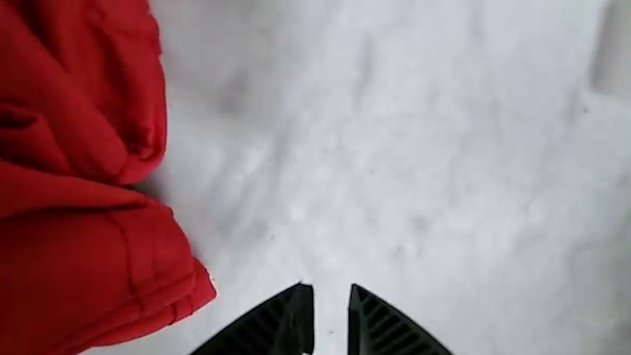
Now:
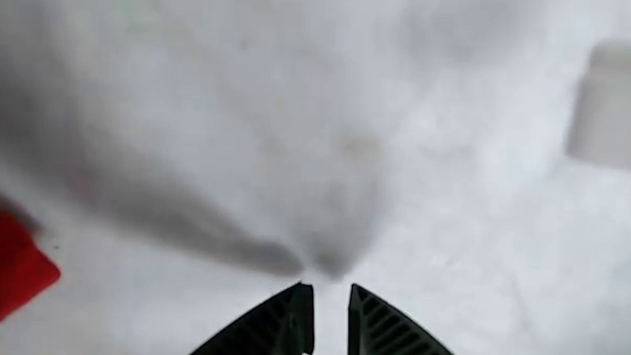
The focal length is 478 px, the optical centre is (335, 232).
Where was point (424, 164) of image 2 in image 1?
[447, 243]
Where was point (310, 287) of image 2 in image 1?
on the gripper
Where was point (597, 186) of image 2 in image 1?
[540, 265]
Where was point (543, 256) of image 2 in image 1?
[510, 313]
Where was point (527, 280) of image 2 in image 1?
[500, 331]
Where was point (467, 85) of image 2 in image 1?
[475, 201]
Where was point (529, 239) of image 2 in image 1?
[502, 299]
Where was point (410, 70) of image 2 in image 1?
[448, 191]
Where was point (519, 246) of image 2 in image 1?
[496, 304]
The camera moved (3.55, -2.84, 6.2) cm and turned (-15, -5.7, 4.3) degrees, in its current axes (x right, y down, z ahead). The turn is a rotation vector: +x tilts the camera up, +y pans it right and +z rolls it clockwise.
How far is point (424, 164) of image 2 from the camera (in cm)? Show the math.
Match in image 1: (447, 243)
Lens distortion: small
Corrected for the turn = (447, 243) rotated by (15, 5.7, -4.3) degrees = (499, 103)
Disparity in x = 499 - 424 = 75 px
Pixels from centre = 499 - 335 = 164 px
Depth = (focal length × move right - pixels from centre × move ahead) / disparity = (478 × 3.55 - 164 × 6.2) / 75 = (1696.9 - 1016.8) / 75 = 680.1 / 75 = 9.1 cm
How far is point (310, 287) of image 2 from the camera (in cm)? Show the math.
Match in image 1: it moves with the camera, so can't triangulate
Depth ≈ 12.7 cm
